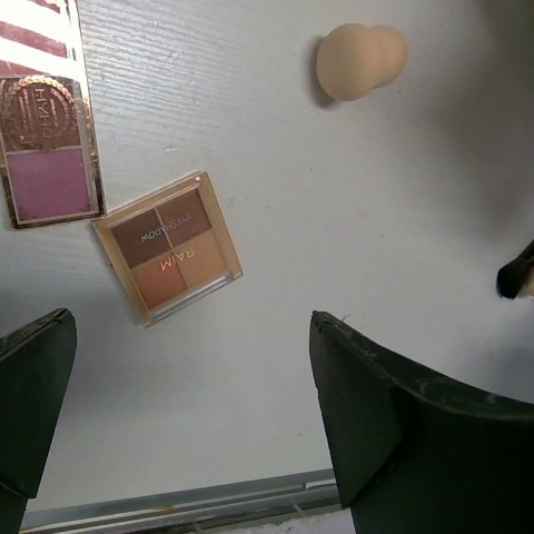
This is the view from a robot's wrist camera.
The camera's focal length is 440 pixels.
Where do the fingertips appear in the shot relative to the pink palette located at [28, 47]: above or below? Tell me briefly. The fingertips appear below the pink palette located at [28, 47] in the shot.
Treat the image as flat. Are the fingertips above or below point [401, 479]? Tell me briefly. The fingertips appear above point [401, 479] in the image.
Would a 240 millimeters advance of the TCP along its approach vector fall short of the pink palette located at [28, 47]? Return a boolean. false
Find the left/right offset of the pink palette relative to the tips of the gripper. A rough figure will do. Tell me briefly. Roughly 76 millimeters left.
